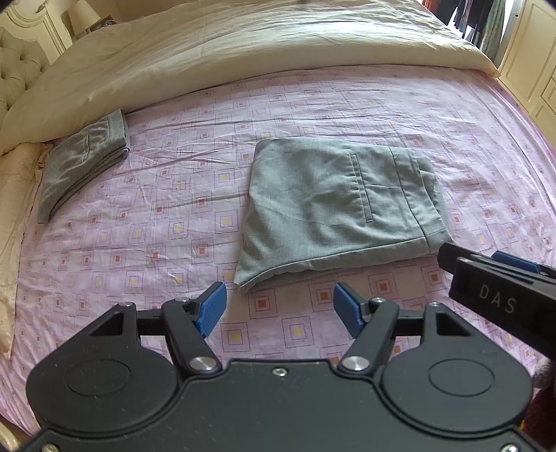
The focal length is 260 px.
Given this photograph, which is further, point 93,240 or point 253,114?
point 253,114

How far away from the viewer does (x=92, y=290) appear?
1.150 feet

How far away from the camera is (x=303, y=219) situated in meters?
0.348

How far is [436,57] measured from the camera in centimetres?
53.2

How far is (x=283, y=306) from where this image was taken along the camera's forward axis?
31.8cm

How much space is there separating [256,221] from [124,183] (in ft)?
1.030

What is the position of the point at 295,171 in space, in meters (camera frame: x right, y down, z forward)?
(0.023, -0.080, 0.381)

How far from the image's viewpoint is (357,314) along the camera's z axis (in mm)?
101

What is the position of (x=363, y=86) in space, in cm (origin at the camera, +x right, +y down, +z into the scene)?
(19.4, -32.4, 51.8)

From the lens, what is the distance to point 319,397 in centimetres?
5.0

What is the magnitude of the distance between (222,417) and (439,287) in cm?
35.2

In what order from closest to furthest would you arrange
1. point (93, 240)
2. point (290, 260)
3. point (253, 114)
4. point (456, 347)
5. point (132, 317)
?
point (456, 347) < point (132, 317) < point (290, 260) < point (93, 240) < point (253, 114)

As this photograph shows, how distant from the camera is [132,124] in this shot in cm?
54.0

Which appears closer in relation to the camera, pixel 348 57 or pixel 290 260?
pixel 290 260

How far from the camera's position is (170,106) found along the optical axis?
55.2 cm

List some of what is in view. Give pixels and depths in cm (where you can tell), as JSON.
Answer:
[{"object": "cream duvet", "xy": [226, 48], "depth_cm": 54.3}, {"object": "pink patterned bed sheet", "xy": [138, 243], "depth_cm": 38.3}, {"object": "cream pillow", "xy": [17, 194]}]

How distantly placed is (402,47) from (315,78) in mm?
286

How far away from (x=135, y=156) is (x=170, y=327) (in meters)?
0.524
